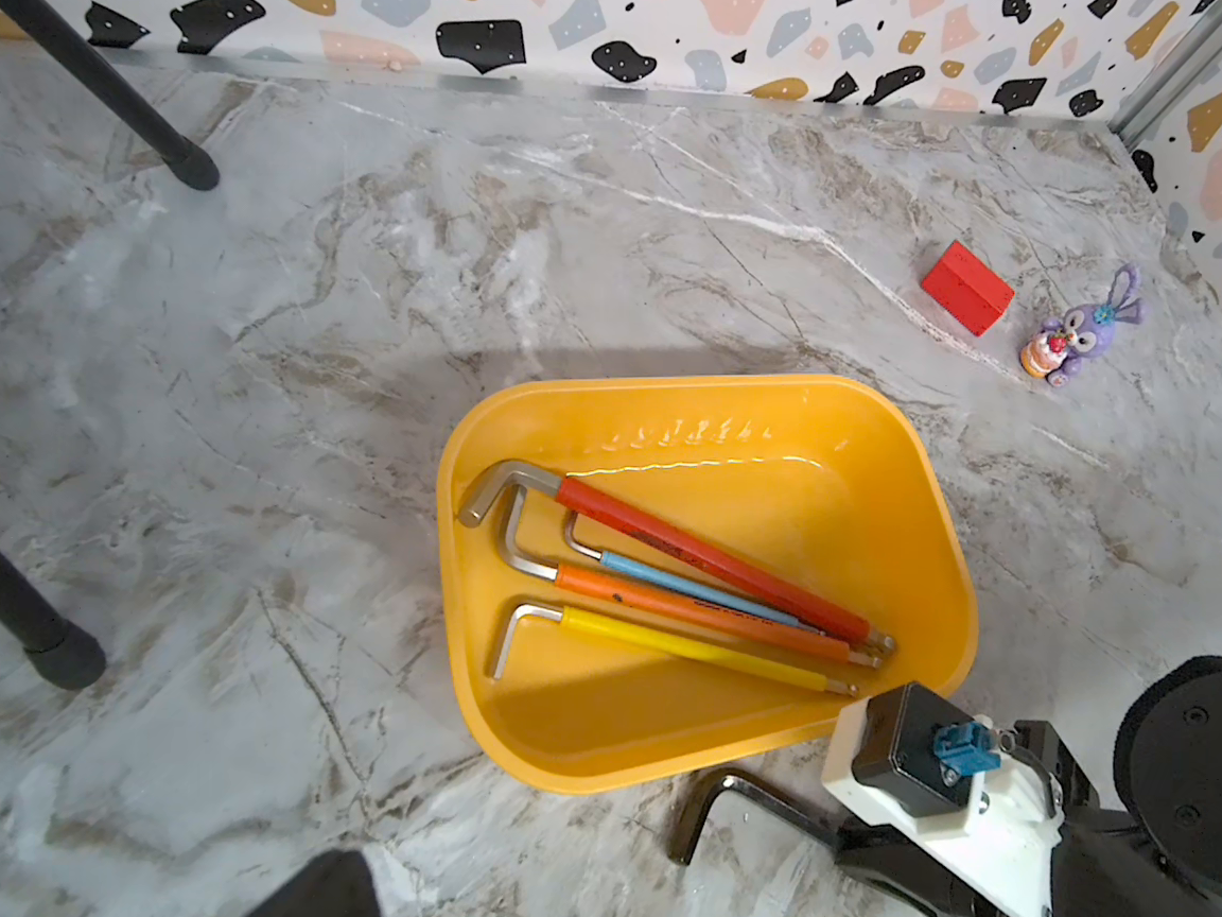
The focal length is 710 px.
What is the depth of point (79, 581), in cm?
28.4
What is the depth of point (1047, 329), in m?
0.519
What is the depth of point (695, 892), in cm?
31.5
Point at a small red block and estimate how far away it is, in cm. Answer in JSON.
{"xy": [960, 282], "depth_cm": 50.3}
